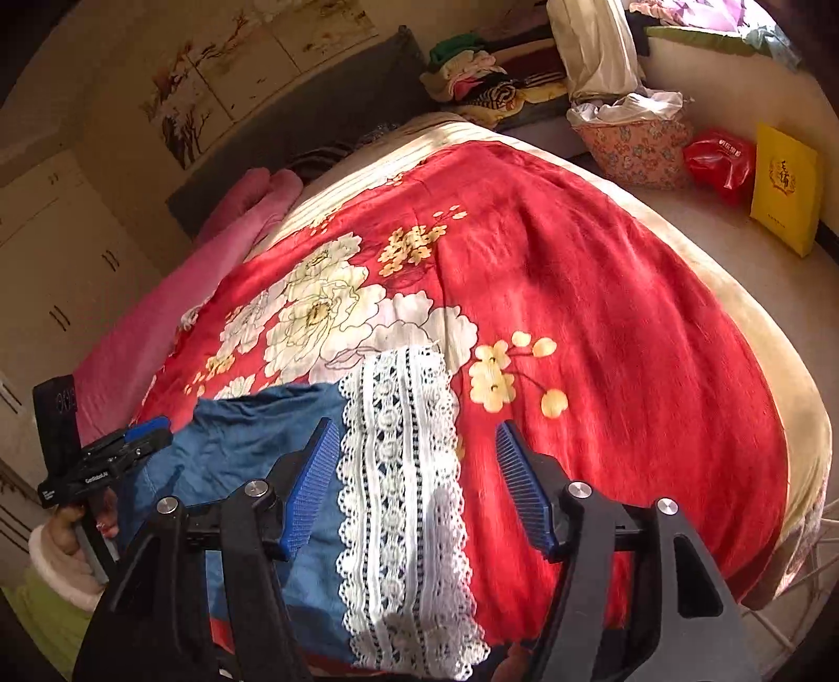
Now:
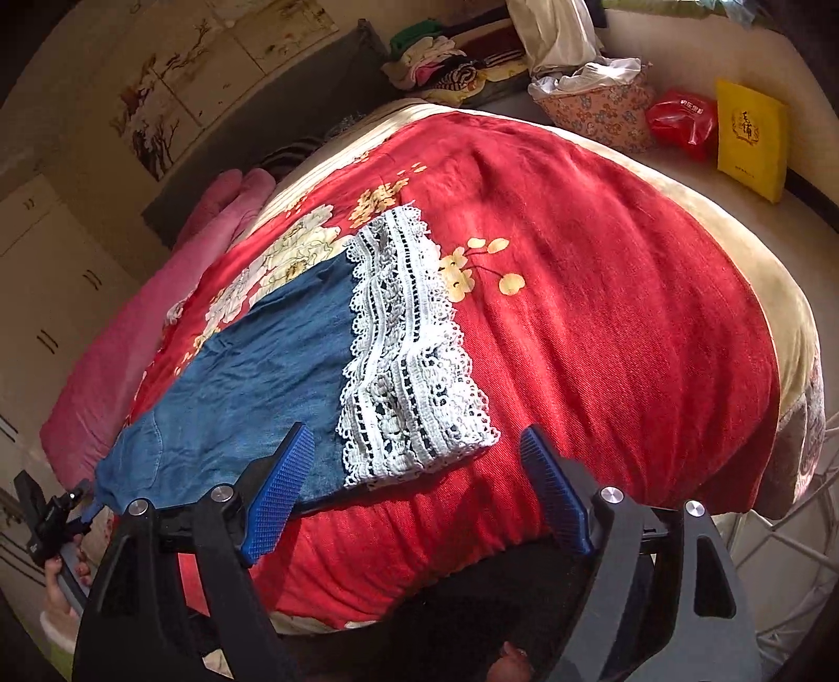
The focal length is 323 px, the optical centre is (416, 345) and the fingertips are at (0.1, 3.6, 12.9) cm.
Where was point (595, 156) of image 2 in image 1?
[652, 236]
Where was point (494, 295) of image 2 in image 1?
[534, 416]
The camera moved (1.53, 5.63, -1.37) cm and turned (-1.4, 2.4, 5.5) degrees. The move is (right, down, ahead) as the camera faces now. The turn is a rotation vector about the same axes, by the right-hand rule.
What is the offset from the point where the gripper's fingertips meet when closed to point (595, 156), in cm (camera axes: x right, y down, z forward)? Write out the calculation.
Same point in image 1: (652, 236)
Lens distortion: too large to triangulate
Estimated depth: about 20.8 cm
Right of the camera: about 15.2 cm
Down from the camera: about -16.1 cm
Offset = (right, down, depth) - fingertips = (15.2, -16.1, 20.8) - (0.1, 3.6, 12.9) = (15.1, -19.7, 7.9) cm
Would closing now pinch that exact spot? no
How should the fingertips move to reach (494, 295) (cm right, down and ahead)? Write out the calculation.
Same point in image 1: (534, 416)
Lens distortion: small
With the camera's turn undone = (534, 416) rotated by (1.4, -2.4, -5.5) degrees = (524, 396)
Disparity in y = 396 - 295 = 101 px
Pixels from centre = 396 - 345 = 51 px
Depth = (focal length * move down - pixels from centre * move ahead) / disparity = (323 * 5.63 - 51 * (-1.37)) / 101 = (1818.49 - (-69.87)) / 101 = 1888.36 / 101 = 18.7 cm
Right of the camera = (x - centre x) * depth / focal length = (494 - 416) * 18.7 / 323 = 4.5 cm
Down from the camera = (y - centre y) * depth / focal length = (295 - 345) * 18.7 / 323 = -2.9 cm
Offset = (right, down, depth) - fingertips = (4.5, -2.9, 18.7) - (0.1, 3.6, 12.9) = (4.4, -6.5, 5.8) cm
Would closing now pinch that exact spot? no
